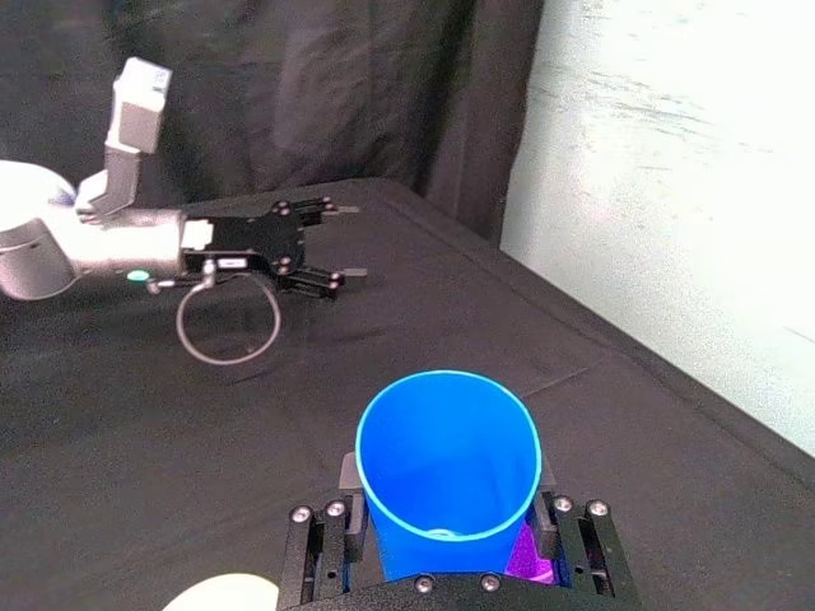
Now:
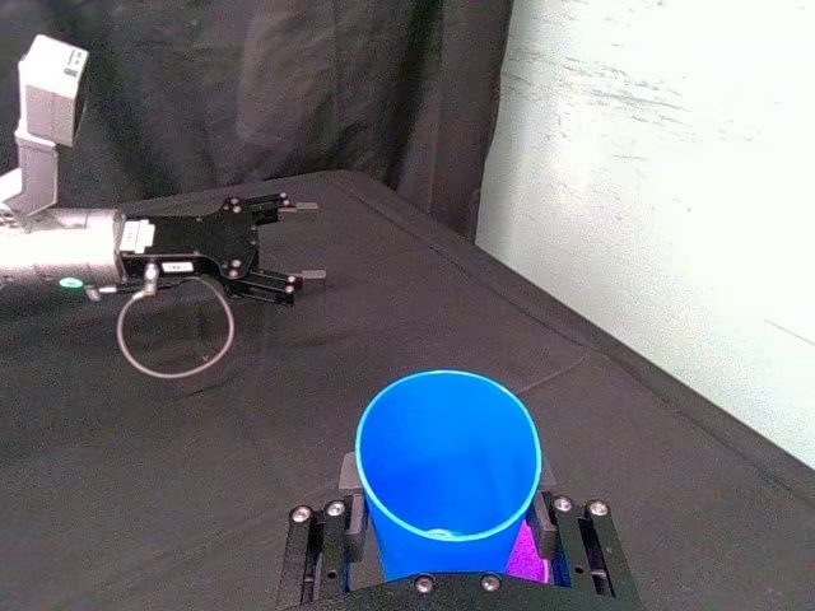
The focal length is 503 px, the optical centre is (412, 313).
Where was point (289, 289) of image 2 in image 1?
[333, 285]
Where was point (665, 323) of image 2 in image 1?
[685, 330]
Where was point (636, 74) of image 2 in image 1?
[659, 88]
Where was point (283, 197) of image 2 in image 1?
[326, 201]
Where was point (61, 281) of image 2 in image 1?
[130, 274]
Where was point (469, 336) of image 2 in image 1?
[495, 335]
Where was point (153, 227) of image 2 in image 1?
[211, 226]
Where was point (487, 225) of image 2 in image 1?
[511, 231]
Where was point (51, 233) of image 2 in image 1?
[124, 230]
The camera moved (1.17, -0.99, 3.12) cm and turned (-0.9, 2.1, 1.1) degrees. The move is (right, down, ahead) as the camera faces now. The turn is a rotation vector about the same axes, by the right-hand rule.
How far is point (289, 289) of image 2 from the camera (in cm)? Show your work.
Match in image 1: (333, 285)
Lens distortion: small
Without the rotation = (333, 285) rotated by (0.9, -2.1, -1.1) degrees = (313, 279)
Shift in x = 313 - 289 = 24 px
Pixels from centre = 313 - 412 = -99 px
Depth = (focal length × move right - pixels from centre × move ahead) / shift = (503 × 1.17 - (-99) × 3.12) / 24 = (588.51 - (-308.88)) / 24 = 897.39 / 24 = 37.4 cm
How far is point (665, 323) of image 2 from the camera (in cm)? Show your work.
Match in image 1: (685, 330)
Lens distortion: small
Without the rotation = (685, 330) rotated by (0.9, -2.1, -1.1) degrees = (662, 317)
Shift in y = 317 - 323 = -6 px, too small to triangulate
Estimated depth ≈ 74.1 cm
